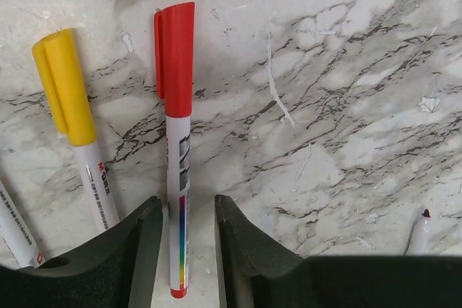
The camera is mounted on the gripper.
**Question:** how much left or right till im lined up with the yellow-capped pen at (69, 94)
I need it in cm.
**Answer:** 4.1 centimeters left.

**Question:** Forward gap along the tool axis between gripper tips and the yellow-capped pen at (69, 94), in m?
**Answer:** Approx. 0.012 meters.

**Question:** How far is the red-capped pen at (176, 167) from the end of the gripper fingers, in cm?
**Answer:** Approx. 2.2 centimeters.

